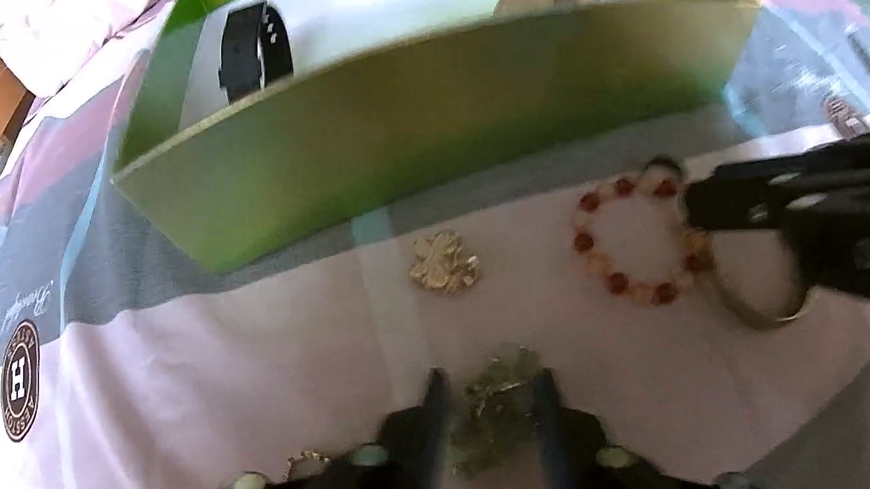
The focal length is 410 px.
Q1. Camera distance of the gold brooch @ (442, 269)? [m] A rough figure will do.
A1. 0.15

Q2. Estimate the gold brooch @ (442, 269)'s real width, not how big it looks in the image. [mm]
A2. 25

